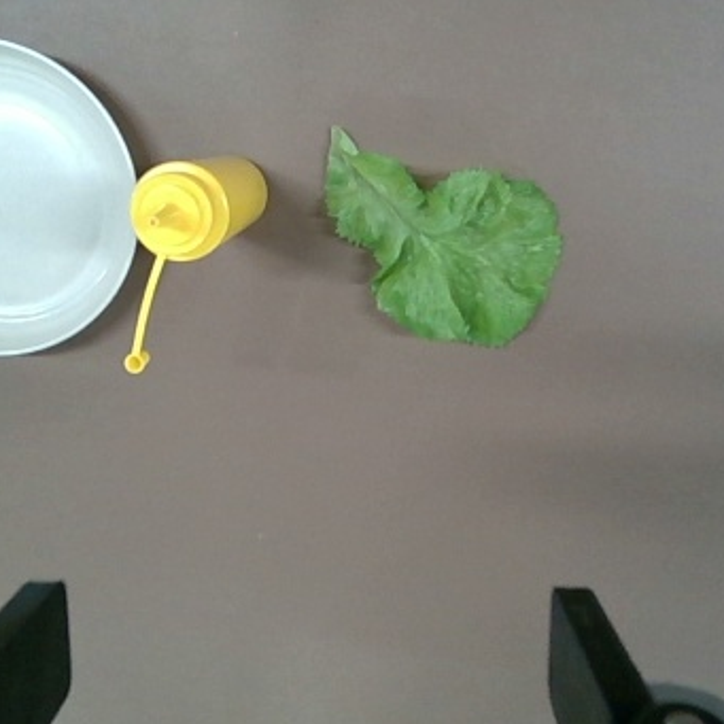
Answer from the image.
Question: Going straight to the green lettuce leaf from the yellow squeeze bottle located at <187, 207>, does the wrist move toward the image's left or right side?
Answer: right

Question: If someone behind the camera can't find the green lettuce leaf, should I say check to the left or right of the yellow squeeze bottle located at <187, 207>?
Answer: right

